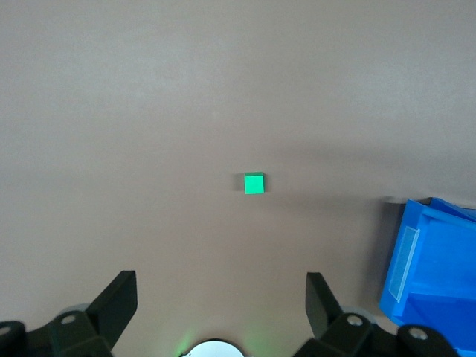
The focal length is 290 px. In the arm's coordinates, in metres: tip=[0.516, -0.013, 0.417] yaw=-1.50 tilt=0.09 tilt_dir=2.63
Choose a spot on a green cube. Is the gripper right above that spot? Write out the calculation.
Green cube: at (253, 183)
Going straight down, the gripper lands at: (244, 182)
Error right in the image ≈ 0.017 m
Error up in the image ≈ -0.001 m
Image right, in the arm's axes = (cos(yaw), sin(yaw)) = (cos(-1.50), sin(-1.50)) = (0.071, -0.997)
Image up, in the arm's axes = (-sin(yaw), cos(yaw)) = (0.997, 0.071)
Move = error right * image right + error up * image up = 0.017 * (0.071, -0.997) + (-0.001) * (0.997, 0.071) = (0.000, -0.017) m
New position = tip + move = (0.516, -0.013) + (0.000, -0.017) = (0.516, -0.030) m
Length of the move = sqrt(0.000^2 + (-0.017)^2) = 0.017 m
Lined up (within 0.02 m)? 0.017 < 0.02, so yes
